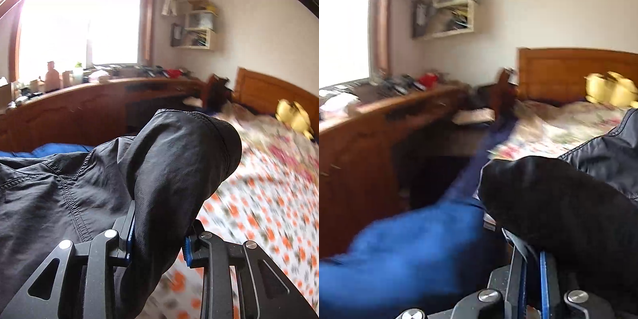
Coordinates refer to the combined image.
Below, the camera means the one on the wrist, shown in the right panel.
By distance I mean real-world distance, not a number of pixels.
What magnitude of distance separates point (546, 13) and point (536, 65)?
489mm

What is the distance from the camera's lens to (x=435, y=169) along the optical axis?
52.06 inches

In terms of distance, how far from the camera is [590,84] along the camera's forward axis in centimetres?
158.9

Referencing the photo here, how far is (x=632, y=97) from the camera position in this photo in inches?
57.99

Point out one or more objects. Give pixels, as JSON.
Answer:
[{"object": "black jacket", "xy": [620, 207]}]

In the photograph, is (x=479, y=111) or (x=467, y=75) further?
(x=467, y=75)

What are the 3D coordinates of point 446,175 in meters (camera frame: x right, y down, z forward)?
(-0.169, 0.080, 1.307)

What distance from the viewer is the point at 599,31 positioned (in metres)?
1.656

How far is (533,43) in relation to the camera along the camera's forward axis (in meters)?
1.836

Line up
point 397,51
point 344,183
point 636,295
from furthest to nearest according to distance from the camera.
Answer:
point 397,51, point 344,183, point 636,295

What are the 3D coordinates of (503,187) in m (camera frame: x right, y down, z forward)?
(0.012, 0.014, 0.119)

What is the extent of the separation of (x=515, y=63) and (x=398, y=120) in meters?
1.159

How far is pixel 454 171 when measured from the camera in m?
1.303

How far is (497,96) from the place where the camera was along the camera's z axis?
1.283m

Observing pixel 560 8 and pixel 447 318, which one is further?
pixel 560 8

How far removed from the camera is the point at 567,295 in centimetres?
7.5

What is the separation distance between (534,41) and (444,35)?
2.361 ft

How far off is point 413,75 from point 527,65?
91.2 cm
